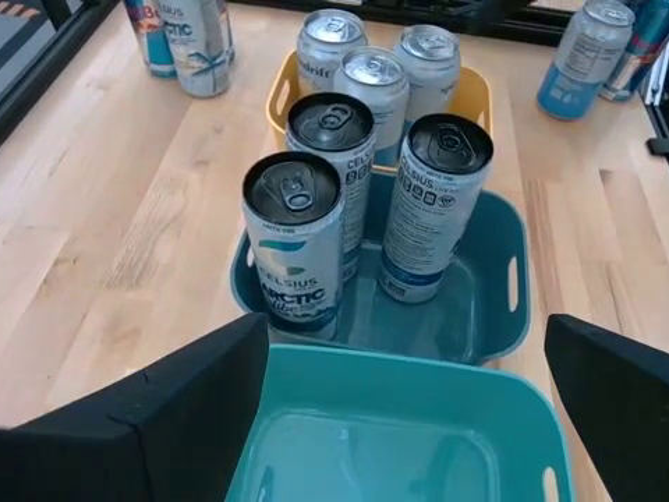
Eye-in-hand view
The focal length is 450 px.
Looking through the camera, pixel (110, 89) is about 538 millimetres away.
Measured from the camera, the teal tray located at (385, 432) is 322 millimetres away.
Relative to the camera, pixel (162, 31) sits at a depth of 500 millimetres.
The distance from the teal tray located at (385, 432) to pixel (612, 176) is 389 millimetres.
